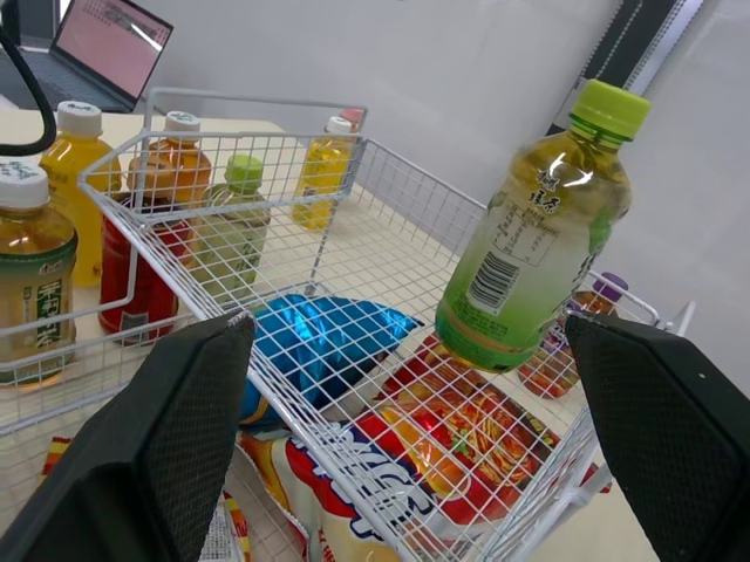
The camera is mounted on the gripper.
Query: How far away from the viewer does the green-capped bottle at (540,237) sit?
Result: 20.9 centimetres
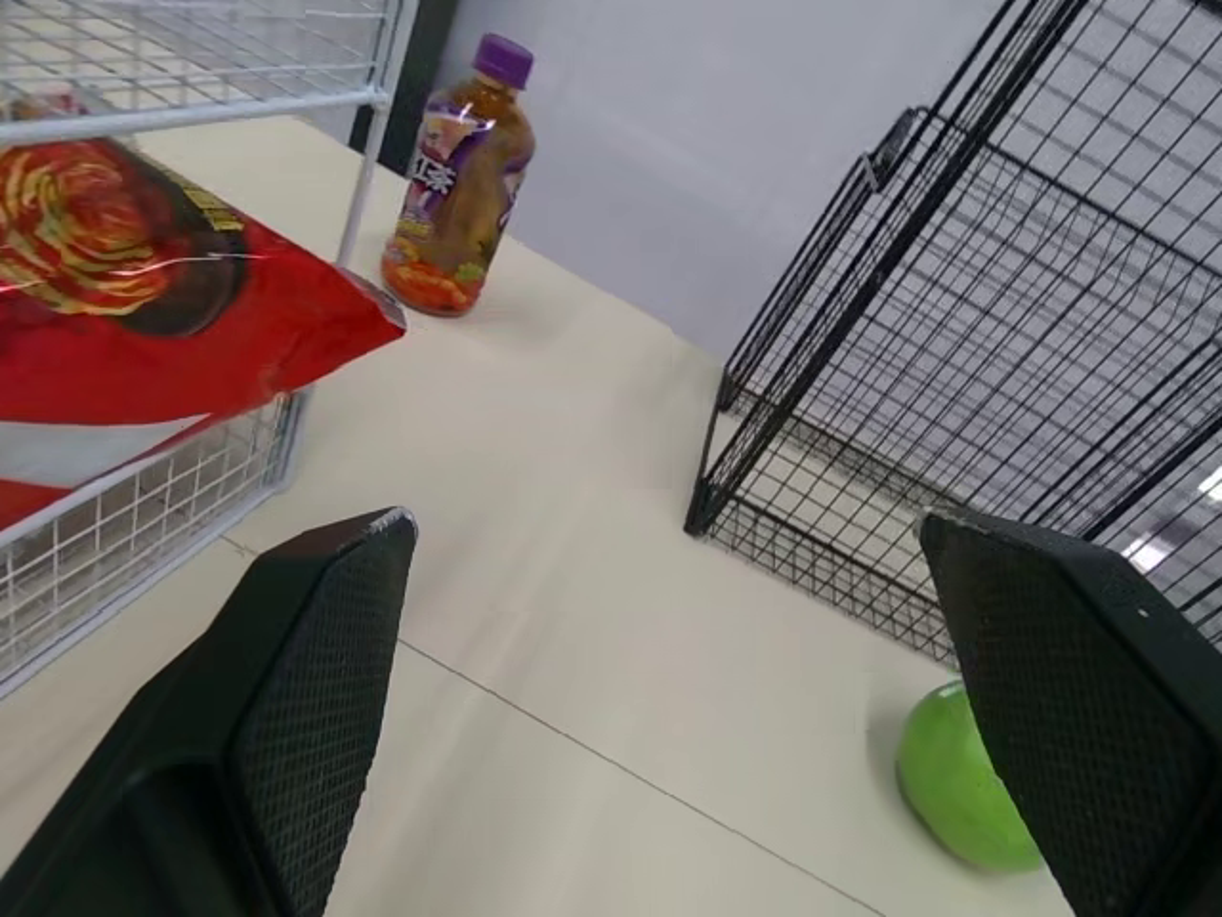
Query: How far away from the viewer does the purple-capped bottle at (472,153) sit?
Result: 39.9 centimetres
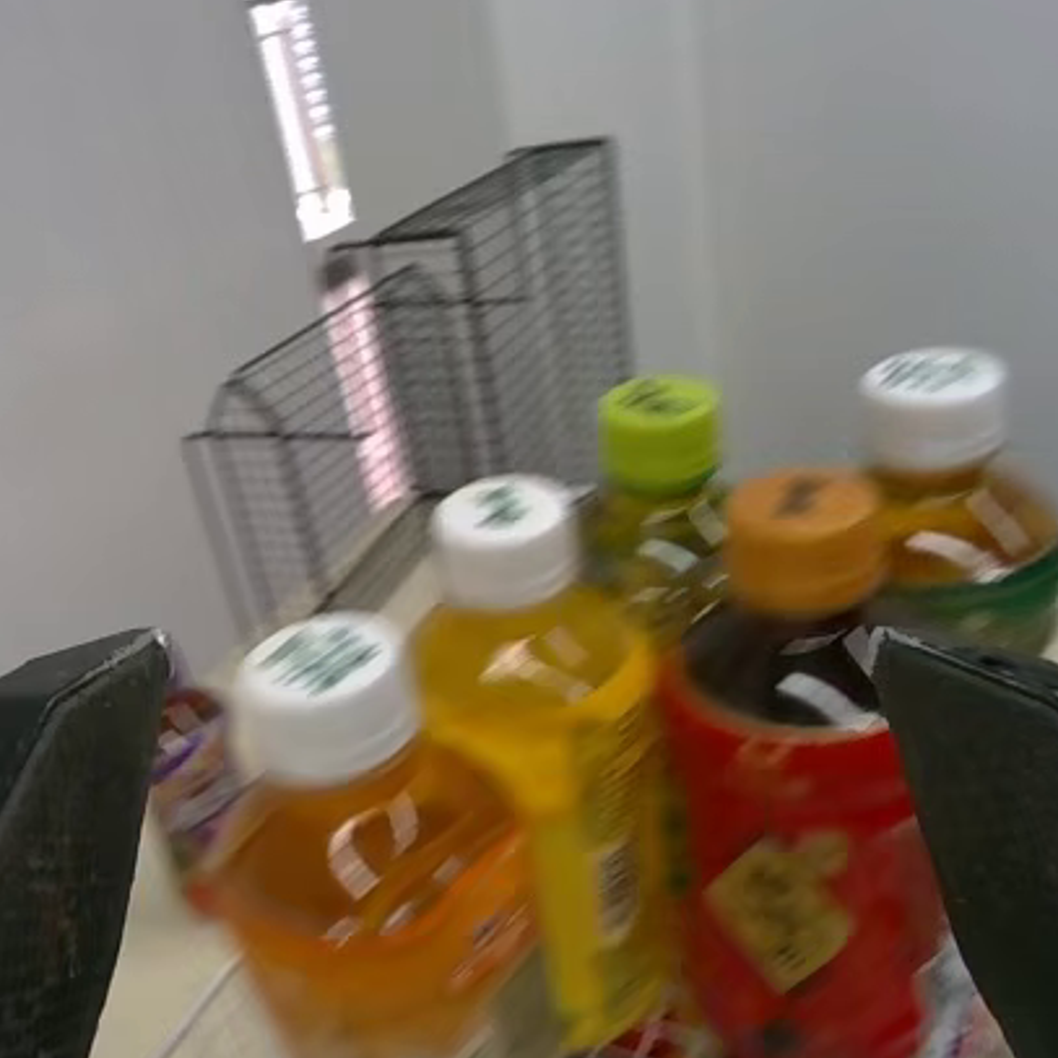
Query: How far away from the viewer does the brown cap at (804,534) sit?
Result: 19.5 centimetres
